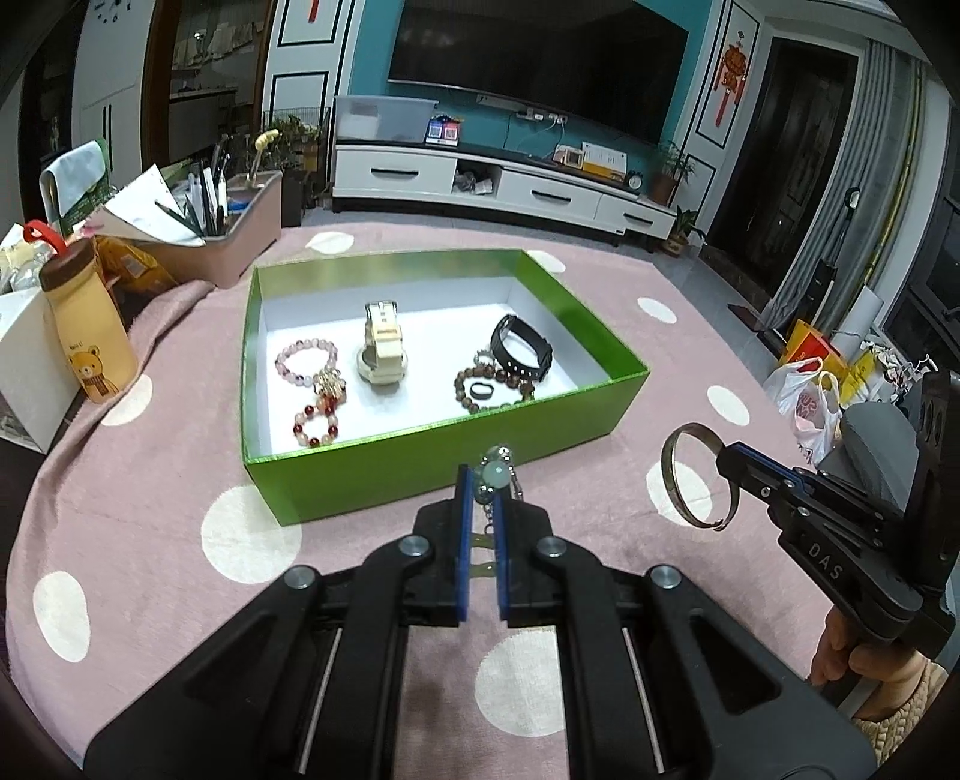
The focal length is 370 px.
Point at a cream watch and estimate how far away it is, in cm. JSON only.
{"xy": [380, 354], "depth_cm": 25.1}
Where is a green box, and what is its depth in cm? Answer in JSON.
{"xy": [419, 455], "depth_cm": 19.8}
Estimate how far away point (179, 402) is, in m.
0.233
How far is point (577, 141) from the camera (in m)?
1.835
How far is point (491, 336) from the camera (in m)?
0.346
